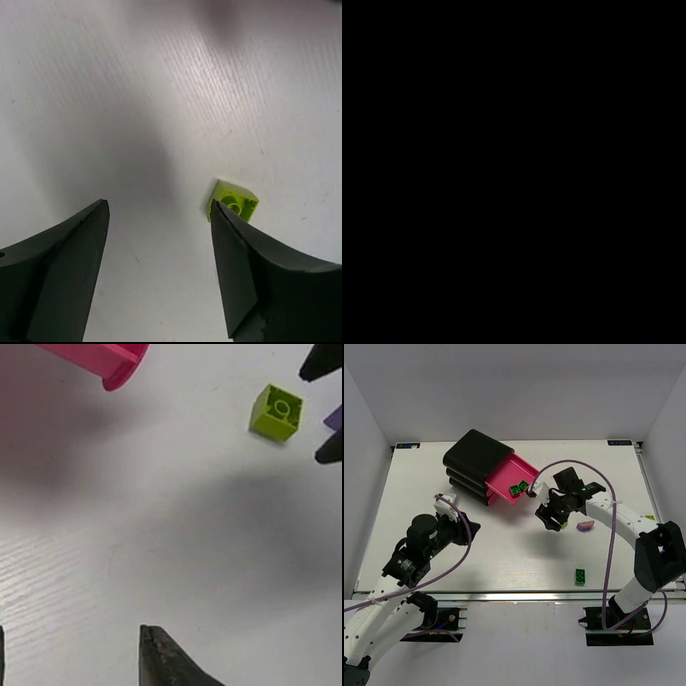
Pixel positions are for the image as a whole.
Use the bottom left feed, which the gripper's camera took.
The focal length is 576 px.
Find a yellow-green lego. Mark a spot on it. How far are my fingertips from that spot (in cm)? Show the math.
Where the fingertips would meet: pixel (69, 637), depth ≈ 14.9 cm
Yellow-green lego: pixel (277, 411), depth ≈ 44.7 cm
Ahead = object depth - fingertip depth = 44.7 - 14.9 = 29.8 cm
Right of the fingertips ≈ 15.2 cm
Down from the fingertips ≈ -14.3 cm
Distance = sqrt(ahead^2 + right^2 + down^2) = sqrt(29.8^2 + 15.2^2 + (-14.3)^2) = 36.4 cm
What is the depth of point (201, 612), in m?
0.394
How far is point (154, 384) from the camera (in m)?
0.449
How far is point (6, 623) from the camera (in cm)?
35.5
